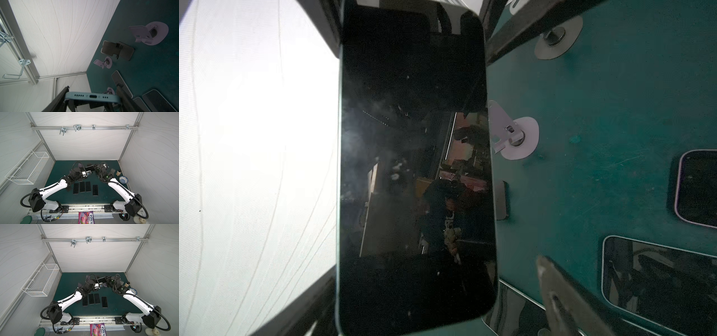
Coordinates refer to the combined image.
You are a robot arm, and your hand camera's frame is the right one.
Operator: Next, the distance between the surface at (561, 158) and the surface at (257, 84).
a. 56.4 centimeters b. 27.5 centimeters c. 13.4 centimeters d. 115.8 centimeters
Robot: a. 56.4 centimeters
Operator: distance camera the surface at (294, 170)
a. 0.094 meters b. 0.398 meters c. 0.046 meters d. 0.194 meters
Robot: b. 0.398 meters
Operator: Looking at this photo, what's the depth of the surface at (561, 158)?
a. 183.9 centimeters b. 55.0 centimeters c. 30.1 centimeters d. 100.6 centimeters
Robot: c. 30.1 centimeters
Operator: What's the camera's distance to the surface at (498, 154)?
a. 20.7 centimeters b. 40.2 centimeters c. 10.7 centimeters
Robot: b. 40.2 centimeters
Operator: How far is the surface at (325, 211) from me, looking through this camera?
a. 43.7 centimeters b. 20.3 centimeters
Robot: a. 43.7 centimeters
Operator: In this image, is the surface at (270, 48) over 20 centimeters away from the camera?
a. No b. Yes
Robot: b. Yes
